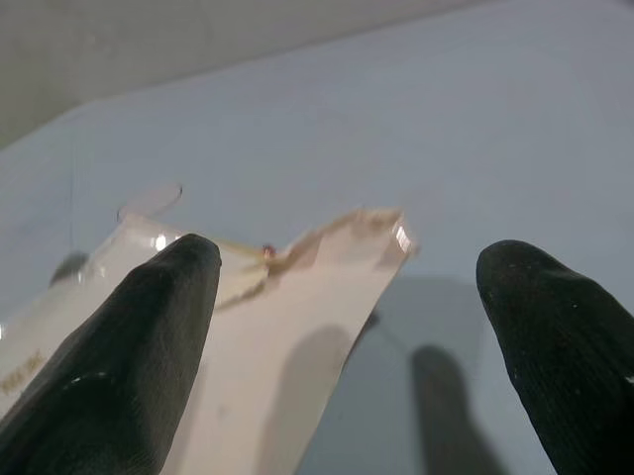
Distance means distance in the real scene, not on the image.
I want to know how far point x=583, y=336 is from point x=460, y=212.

~160 millimetres

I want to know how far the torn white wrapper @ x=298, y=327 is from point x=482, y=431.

~75 millimetres

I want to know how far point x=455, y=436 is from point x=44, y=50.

~1105 millimetres

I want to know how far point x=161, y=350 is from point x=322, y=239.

~112 millimetres

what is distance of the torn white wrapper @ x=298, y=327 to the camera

~164 millimetres

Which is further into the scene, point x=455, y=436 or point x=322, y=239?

Point x=322, y=239

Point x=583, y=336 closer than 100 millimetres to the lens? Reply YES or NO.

YES

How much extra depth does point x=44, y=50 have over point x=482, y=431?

~761 millimetres

